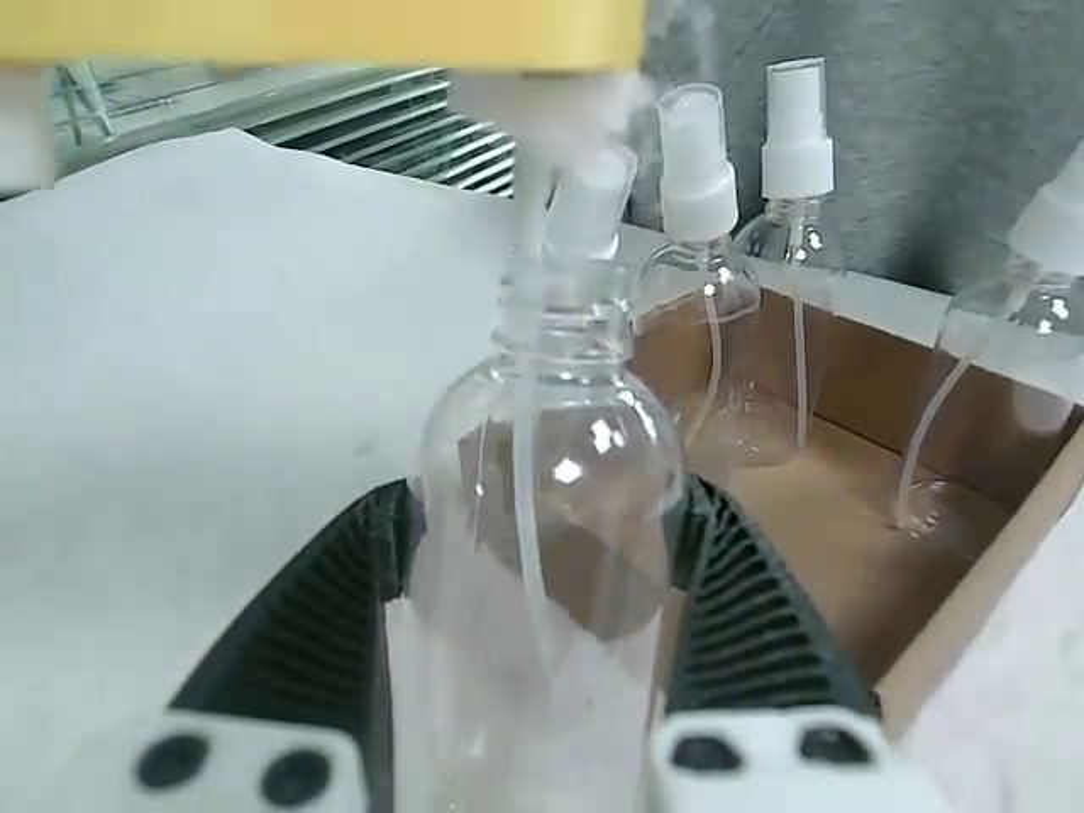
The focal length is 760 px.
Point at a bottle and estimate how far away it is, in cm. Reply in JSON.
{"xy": [791, 246], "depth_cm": 26.3}
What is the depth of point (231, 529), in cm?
29.6
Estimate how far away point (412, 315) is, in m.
0.44
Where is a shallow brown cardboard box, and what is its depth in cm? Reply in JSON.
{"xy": [905, 602], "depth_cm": 26.5}
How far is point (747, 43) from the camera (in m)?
0.40
